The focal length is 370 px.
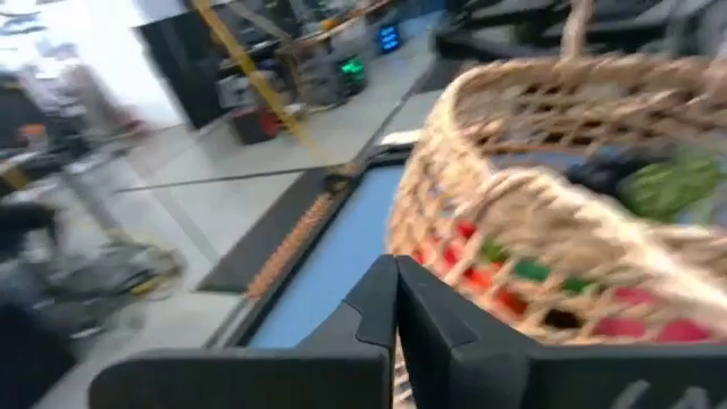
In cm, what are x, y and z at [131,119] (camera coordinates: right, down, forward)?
(-331.9, -124.4, 514.1)

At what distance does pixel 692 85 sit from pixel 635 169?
0.09 m

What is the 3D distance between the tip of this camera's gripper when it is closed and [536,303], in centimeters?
12.0

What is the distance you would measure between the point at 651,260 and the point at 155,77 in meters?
5.90

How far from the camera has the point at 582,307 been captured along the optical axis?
18.0cm

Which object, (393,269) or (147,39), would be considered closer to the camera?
(393,269)

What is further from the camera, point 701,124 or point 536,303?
point 701,124

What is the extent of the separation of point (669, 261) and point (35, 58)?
5.96 meters

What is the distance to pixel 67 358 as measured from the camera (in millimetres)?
1937

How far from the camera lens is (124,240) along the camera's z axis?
2.83 m

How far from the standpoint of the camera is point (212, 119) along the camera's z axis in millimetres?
5278

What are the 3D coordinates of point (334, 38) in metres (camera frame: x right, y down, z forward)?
(-0.402, -2.142, 4.617)

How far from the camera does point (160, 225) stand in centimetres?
327.0

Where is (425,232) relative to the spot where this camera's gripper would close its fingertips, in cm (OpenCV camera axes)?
(3.0, -0.2, 14.2)

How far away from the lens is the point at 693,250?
0.15 m

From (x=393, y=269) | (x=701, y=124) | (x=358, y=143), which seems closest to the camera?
(x=393, y=269)

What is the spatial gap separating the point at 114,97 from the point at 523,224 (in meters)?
5.98

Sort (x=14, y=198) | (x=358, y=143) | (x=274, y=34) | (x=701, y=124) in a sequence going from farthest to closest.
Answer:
(x=274, y=34)
(x=358, y=143)
(x=14, y=198)
(x=701, y=124)

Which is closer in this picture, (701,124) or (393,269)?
(393,269)

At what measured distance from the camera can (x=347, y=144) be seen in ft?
11.39

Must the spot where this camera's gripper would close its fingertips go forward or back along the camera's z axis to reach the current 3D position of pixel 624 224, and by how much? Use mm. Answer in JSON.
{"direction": "forward", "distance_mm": 55}

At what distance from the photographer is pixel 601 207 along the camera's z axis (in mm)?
170

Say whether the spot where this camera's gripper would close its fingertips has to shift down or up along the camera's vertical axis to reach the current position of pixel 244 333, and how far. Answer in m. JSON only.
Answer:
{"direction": "down", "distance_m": 0.145}

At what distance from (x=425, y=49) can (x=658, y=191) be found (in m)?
5.46

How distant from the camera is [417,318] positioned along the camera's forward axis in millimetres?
85

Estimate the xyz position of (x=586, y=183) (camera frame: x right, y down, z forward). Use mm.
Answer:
(188, -21, 312)

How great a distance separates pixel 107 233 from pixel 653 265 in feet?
11.46
